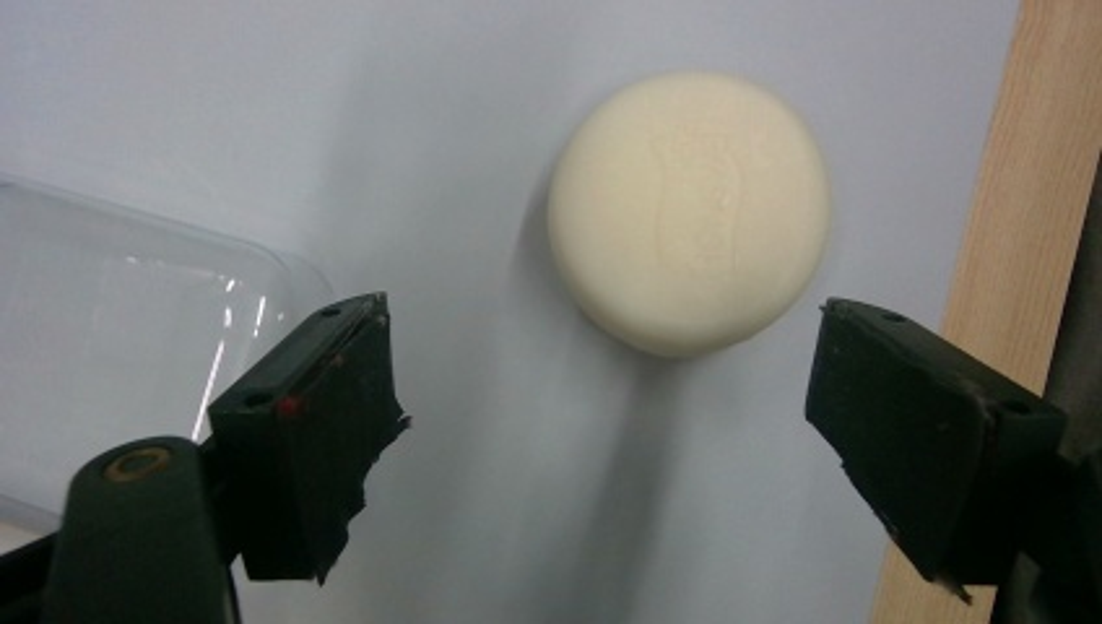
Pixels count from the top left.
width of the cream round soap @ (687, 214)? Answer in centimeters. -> roughly 6 cm
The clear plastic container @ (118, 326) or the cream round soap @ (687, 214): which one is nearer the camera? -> the cream round soap
